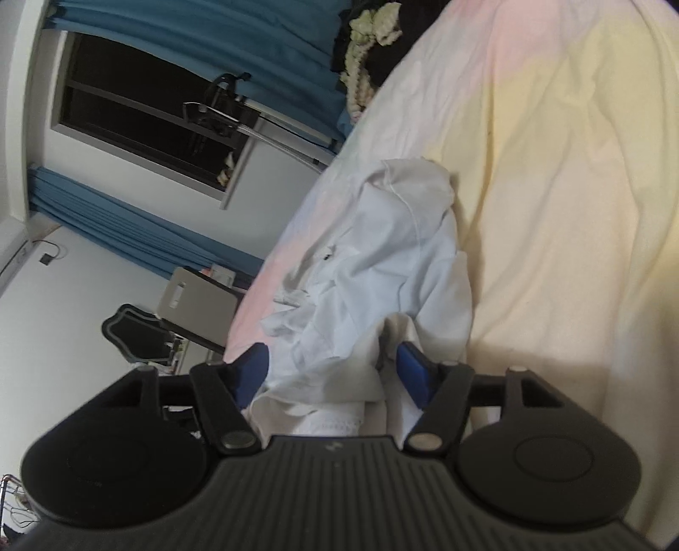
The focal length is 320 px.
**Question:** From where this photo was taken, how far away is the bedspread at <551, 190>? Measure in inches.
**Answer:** Around 5.5 in

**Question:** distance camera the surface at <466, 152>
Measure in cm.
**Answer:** Around 23.7 cm

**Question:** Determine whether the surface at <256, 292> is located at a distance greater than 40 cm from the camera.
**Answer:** Yes

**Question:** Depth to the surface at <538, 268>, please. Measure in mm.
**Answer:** Around 139 mm

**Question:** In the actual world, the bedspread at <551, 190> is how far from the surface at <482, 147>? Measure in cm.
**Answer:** Around 9.6 cm

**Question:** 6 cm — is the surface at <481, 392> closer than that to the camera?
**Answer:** No

